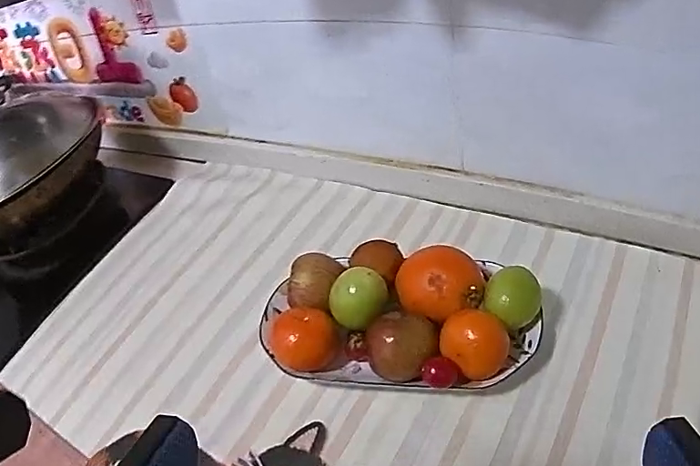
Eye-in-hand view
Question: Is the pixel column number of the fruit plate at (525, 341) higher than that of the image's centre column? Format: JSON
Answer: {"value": "yes"}

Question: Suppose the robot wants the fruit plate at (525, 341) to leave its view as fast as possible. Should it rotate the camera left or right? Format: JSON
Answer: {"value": "left"}

